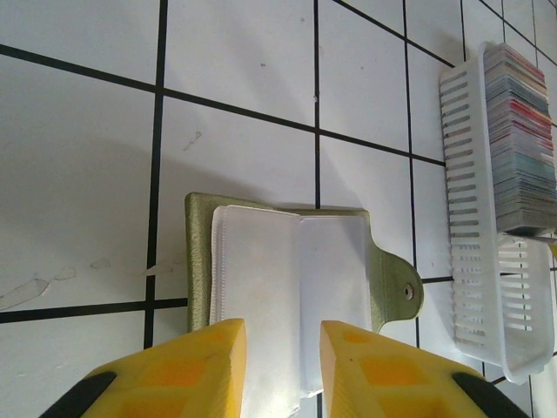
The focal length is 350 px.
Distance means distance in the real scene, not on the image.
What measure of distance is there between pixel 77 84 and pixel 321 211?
0.139 m

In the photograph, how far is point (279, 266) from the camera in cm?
17.7

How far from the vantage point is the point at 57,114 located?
0.138m

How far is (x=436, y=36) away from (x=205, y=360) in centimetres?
35.2

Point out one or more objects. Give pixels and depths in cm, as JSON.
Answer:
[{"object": "credit cards", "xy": [522, 131], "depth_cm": 26.7}, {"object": "card holder", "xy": [287, 271], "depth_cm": 18.0}]

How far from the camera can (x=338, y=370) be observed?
0.227 feet

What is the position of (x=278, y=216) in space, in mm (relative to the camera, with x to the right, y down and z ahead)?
(1, 3, 178)

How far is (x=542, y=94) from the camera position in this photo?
11.83 inches

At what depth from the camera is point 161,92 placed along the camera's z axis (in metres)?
0.164

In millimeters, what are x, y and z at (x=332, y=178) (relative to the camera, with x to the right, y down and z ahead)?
(36, -21, 223)

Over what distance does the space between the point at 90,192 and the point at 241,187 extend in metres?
0.072

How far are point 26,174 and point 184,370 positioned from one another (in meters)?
0.108

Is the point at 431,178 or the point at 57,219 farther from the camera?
the point at 431,178

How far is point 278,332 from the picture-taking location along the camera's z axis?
0.174 m

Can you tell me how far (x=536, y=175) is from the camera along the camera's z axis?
10.75 inches

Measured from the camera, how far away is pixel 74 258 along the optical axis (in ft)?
0.451

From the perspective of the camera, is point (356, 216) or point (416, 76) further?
point (416, 76)

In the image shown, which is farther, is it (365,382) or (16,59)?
(16,59)
